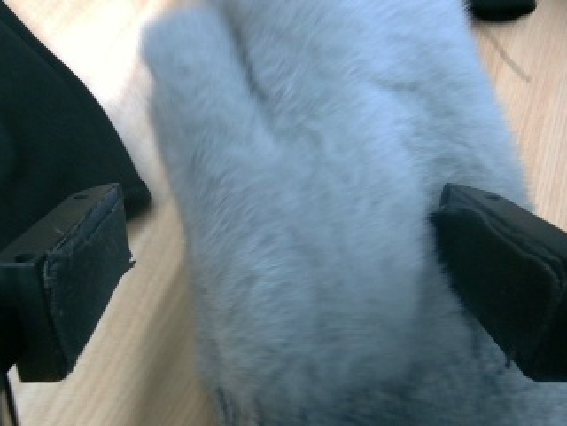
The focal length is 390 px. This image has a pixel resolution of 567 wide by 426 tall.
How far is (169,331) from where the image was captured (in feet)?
0.41

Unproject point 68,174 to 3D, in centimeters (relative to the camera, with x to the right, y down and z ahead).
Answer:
(-6.7, -1.2, 11.5)

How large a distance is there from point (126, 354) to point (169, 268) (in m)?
0.03

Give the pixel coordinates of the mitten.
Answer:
(339, 205)

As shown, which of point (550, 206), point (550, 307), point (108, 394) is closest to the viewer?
point (550, 307)

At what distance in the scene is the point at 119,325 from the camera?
0.12 m

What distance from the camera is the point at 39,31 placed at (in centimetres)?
14.5

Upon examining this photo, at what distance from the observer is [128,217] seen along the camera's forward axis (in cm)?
13.2

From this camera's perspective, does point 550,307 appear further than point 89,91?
No

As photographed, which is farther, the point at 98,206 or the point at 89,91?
the point at 89,91

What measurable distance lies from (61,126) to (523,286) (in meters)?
0.13

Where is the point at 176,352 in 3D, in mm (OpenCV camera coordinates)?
(-35, 46, 124)

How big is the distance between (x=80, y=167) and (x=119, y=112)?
3.6 centimetres

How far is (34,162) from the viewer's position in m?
0.11

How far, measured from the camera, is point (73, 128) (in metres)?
0.12

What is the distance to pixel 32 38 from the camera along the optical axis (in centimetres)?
13.5

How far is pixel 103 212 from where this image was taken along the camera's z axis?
84 mm

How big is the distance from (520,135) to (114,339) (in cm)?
19.8
